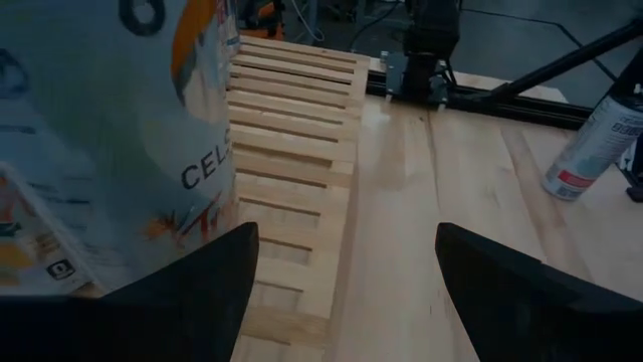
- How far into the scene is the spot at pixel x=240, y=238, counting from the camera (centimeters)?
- Maybe 9 centimeters.
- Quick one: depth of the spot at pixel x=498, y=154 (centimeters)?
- I'd say 56 centimeters.
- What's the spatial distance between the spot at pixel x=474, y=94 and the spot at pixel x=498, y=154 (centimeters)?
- roughly 16 centimeters
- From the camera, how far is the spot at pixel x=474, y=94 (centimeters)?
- About 66 centimeters.
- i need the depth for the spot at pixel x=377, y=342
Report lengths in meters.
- The spot at pixel x=377, y=342 sits about 0.31 meters away.
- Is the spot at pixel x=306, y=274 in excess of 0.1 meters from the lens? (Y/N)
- Y.
